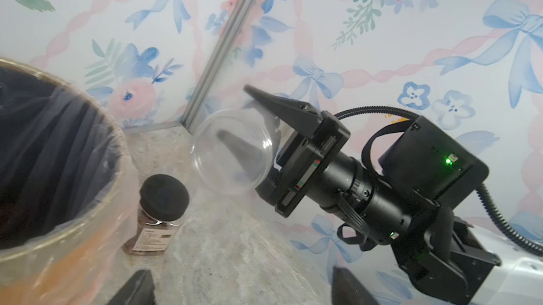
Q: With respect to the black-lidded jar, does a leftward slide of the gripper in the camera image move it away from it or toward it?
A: toward it
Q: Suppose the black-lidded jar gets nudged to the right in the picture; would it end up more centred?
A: yes
